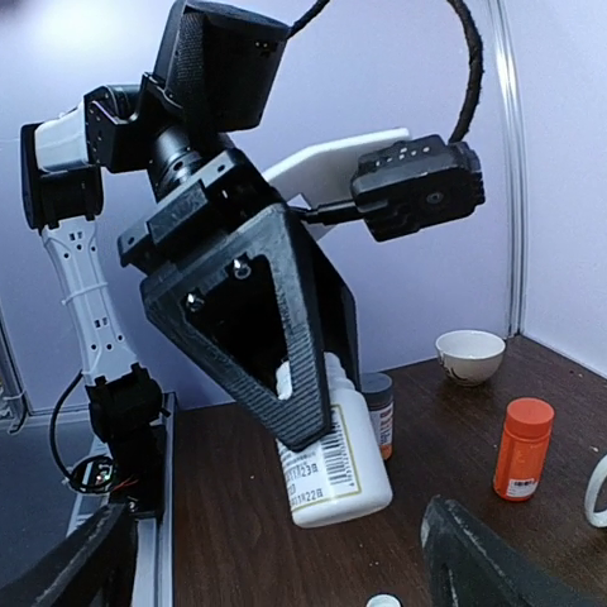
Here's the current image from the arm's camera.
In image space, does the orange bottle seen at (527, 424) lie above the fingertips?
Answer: Yes
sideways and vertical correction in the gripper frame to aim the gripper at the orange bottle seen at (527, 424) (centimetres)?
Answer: Right by 25.0 cm and down by 16.9 cm
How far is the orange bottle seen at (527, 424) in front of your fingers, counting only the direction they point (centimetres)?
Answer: 21.9 cm
